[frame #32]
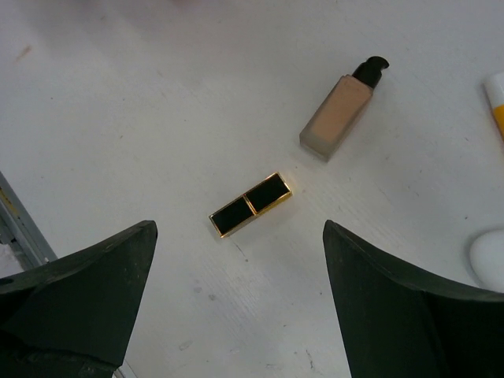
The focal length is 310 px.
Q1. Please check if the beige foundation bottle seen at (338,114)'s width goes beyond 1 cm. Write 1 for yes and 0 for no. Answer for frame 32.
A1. 1

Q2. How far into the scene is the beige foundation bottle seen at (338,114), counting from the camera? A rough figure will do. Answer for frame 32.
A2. 26 cm

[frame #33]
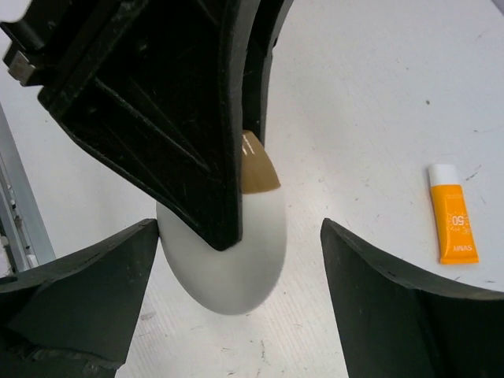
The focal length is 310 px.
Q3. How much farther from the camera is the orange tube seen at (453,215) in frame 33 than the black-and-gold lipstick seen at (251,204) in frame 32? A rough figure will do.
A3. 7 cm

